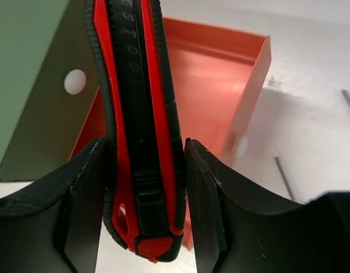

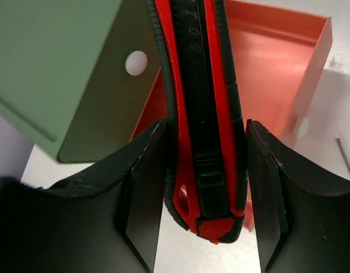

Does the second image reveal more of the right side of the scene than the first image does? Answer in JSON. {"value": "no"}
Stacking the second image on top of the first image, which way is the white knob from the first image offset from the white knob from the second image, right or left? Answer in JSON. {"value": "left"}
